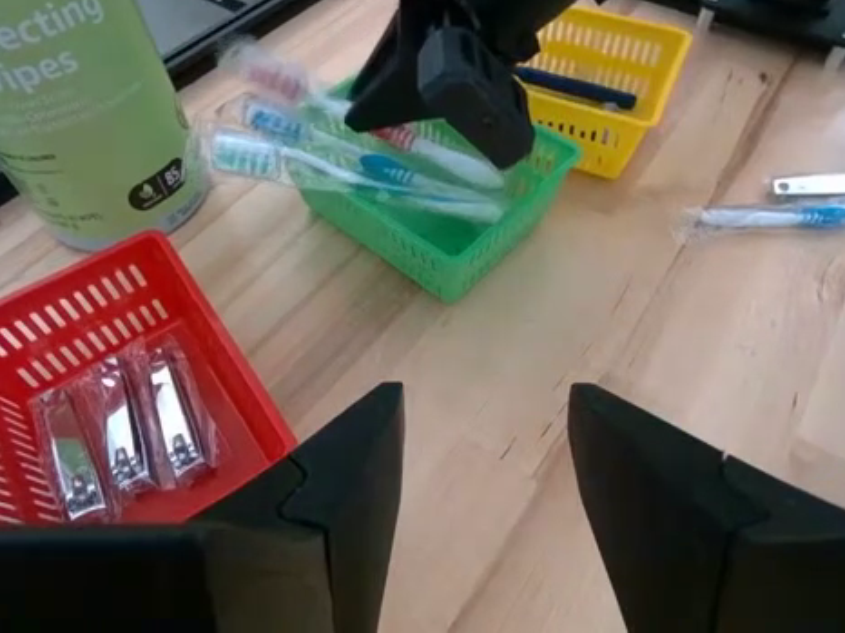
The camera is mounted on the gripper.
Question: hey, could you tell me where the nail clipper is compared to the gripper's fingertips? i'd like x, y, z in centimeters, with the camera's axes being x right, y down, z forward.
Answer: [25.2, -10.2, 26.8]

